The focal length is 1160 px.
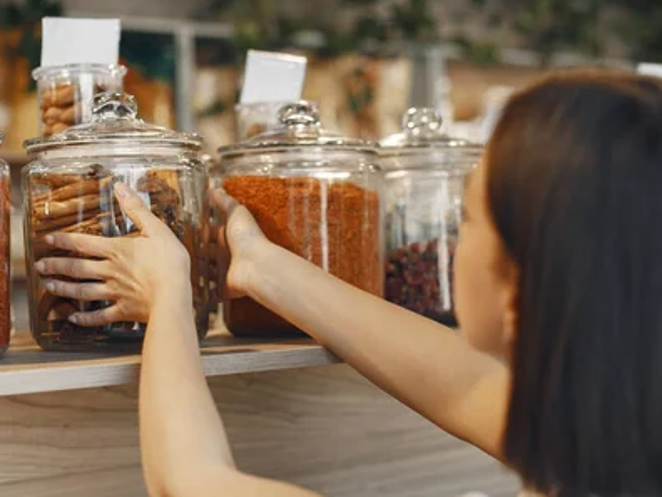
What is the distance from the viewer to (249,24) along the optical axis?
150 inches

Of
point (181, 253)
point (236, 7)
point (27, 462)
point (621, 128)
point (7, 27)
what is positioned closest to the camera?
point (621, 128)

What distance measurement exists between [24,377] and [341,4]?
338cm

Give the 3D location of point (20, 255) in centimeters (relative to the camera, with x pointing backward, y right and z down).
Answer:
(-331, -89, 2)

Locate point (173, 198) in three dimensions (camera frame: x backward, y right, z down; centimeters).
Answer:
(-117, -16, -5)

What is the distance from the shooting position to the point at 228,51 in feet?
12.8

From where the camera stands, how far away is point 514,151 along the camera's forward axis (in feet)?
2.98

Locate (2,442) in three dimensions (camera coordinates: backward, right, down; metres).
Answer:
(-1.29, -0.37, 0.22)

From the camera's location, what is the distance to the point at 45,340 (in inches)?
46.0

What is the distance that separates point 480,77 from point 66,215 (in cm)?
367

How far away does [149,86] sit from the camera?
3557 millimetres

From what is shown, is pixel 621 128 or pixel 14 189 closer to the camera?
pixel 621 128

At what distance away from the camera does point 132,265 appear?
1102 millimetres

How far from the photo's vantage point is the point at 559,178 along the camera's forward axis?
867mm

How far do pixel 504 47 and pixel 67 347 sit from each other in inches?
155

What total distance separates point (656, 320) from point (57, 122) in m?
0.75

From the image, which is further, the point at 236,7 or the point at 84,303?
the point at 236,7

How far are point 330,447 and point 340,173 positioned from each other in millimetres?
438

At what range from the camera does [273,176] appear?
4.26 ft

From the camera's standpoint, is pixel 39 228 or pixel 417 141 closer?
pixel 39 228

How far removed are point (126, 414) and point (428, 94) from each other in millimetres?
3025

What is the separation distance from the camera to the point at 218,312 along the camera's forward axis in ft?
5.20

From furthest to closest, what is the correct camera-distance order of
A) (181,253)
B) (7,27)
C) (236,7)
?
(236,7) → (7,27) → (181,253)
